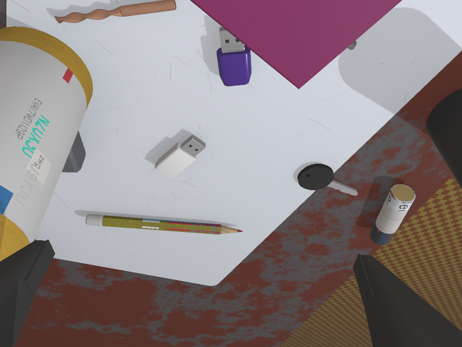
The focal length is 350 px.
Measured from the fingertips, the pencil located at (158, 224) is 190mm away.
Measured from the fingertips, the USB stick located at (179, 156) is 128mm away.
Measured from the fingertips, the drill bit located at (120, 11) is 124mm away.
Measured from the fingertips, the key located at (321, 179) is 169mm away.
